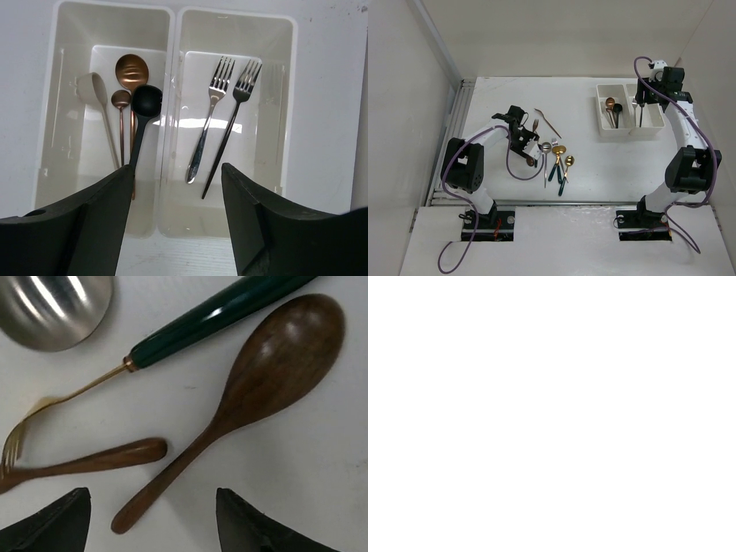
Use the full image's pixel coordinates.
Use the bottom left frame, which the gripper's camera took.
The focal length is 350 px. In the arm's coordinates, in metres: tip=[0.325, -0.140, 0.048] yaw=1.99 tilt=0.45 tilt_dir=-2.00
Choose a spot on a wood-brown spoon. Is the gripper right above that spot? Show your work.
Wood-brown spoon: at (276, 366)
Going straight down, the gripper lands at: (172, 458)
Offset right in the picture ≈ 0.044 m
Offset up in the picture ≈ 0.054 m
Picture right, in the arm's axes = (cos(yaw), sin(yaw)) = (cos(1.99), sin(1.99)) = (-0.407, 0.913)
Picture up, in the arm's axes = (-sin(yaw), cos(yaw)) = (-0.913, -0.407)
Move = offset right × picture right + offset up × picture up = 0.044 × (-0.407, 0.913) + 0.054 × (-0.913, -0.407) = (-0.067, 0.018) m
New position = tip + move = (0.325, -0.140) + (-0.067, 0.018) = (0.258, -0.122) m
Distance to move = √((-0.067)² + 0.018²) = 0.069 m
Lined up (within 0.02 m)? 0.069 ≥ 0.02, so no
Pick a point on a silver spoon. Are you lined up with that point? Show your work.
Silver spoon: at (47, 291)
Going straight down, the gripper lands at: (172, 458)
Offset right in the picture ≈ -0.045 m
Offset up in the picture ≈ 0.078 m
Picture right, in the arm's axes = (cos(yaw), sin(yaw)) = (cos(1.99), sin(1.99)) = (-0.407, 0.913)
Picture up, in the arm's axes = (-sin(yaw), cos(yaw)) = (-0.913, -0.407)
Move = offset right × picture right + offset up × picture up = -0.045 × (-0.407, 0.913) + 0.078 × (-0.913, -0.407) = (-0.053, -0.073) m
New position = tip + move = (0.325, -0.140) + (-0.053, -0.073) = (0.272, -0.213) m
Distance to move = √((-0.053)² + (-0.073)²) = 0.090 m
Lined up (within 0.02 m)? 0.090 ≥ 0.02, so no
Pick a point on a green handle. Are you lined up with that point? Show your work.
Green handle: at (232, 304)
Going straight down, the gripper lands at: (172, 458)
Offset right in the picture ≈ 0.025 m
Offset up in the picture ≈ 0.074 m
Picture right, in the arm's axes = (cos(yaw), sin(yaw)) = (cos(1.99), sin(1.99)) = (-0.407, 0.913)
Picture up, in the arm's axes = (-sin(yaw), cos(yaw)) = (-0.913, -0.407)
Move = offset right × picture right + offset up × picture up = 0.025 × (-0.407, 0.913) + 0.074 × (-0.913, -0.407) = (-0.078, -0.007) m
New position = tip + move = (0.325, -0.140) + (-0.078, -0.007) = (0.247, -0.147) m
Distance to move = √((-0.078)² + (-0.007)²) = 0.078 m
Lined up (within 0.02 m)? 0.078 ≥ 0.02, so no
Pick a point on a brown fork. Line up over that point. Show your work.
Brown fork: at (56, 467)
Going straight down, the gripper lands at: (172, 458)
Offset right in the picture ≈ -0.069 m
Offset up in the picture ≈ -0.016 m
Picture right, in the arm's axes = (cos(yaw), sin(yaw)) = (cos(1.99), sin(1.99)) = (-0.407, 0.913)
Picture up, in the arm's axes = (-sin(yaw), cos(yaw)) = (-0.913, -0.407)
Move = offset right × picture right + offset up × picture up = -0.069 × (-0.407, 0.913) + (-0.016) × (-0.913, -0.407) = (0.043, -0.056) m
New position = tip + move = (0.325, -0.140) + (0.043, -0.056) = (0.368, -0.196) m
Distance to move = √(0.043² + (-0.056)²) = 0.071 m
Lined up before the move (within 0.02 m)? 0.071 ≥ 0.02, so no
